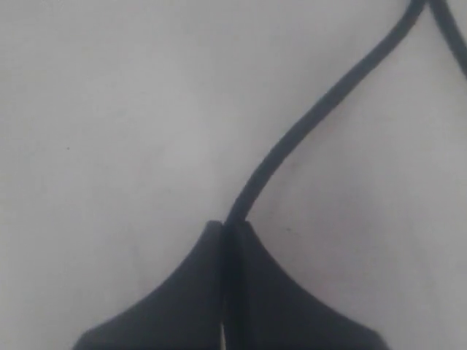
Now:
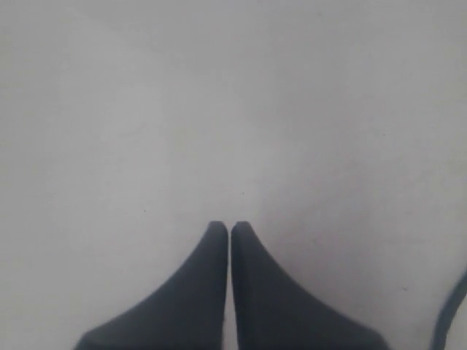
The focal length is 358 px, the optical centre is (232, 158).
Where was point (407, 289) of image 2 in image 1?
[285, 229]
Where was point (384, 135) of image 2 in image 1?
[233, 40]
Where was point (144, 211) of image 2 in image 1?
out of view
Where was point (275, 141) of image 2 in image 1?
[100, 75]
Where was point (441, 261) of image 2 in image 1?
[320, 186]
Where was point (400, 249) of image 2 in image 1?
[270, 182]
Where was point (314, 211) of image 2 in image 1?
[162, 156]
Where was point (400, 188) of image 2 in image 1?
[261, 105]
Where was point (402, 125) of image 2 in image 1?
[254, 22]
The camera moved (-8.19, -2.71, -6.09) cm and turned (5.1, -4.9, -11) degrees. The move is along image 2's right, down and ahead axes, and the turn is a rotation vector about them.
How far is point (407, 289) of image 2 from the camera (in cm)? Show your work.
Match in image 1: (285, 229)
Lens distortion: small
Corrected for the turn = (285, 229) rotated by (-5.1, 4.9, 11) degrees = (300, 276)
Disparity in x = 300 - 407 = -107 px
Pixels from centre = 300 - 232 = 68 px
Depth = (focal length · move right - pixels from centre · move ahead) / disparity = (358 · (-8.19) - 68 · (-6.09)) / (-107) = (-2932.02 - (-414.12)) / (-107) = -2517.9 / (-107) = 23.5 cm
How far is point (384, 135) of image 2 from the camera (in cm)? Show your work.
Match in image 1: (233, 40)
Lens distortion: small
Corrected for the turn = (233, 40) rotated by (-5.1, 4.9, 11) degrees = (282, 79)
Disparity in x = 282 - 384 = -102 px
Pixels from centre = 282 - 232 = 50 px
Depth = (focal length · move right - pixels from centre · move ahead) / disparity = (358 · (-8.19) - 50 · (-6.09)) / (-102) = (-2932.02 - (-304.5)) / (-102) = -2627.52 / (-102) = 25.8 cm
